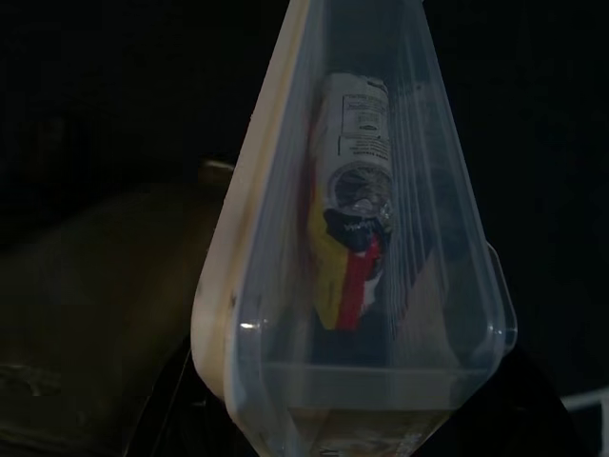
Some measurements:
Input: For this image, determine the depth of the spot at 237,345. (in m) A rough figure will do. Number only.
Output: 0.07
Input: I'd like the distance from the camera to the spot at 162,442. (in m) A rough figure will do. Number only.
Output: 0.07
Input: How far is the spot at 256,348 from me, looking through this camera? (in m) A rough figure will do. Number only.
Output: 0.07
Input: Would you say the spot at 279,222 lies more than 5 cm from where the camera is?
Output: yes
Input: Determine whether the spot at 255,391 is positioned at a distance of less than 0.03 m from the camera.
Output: no
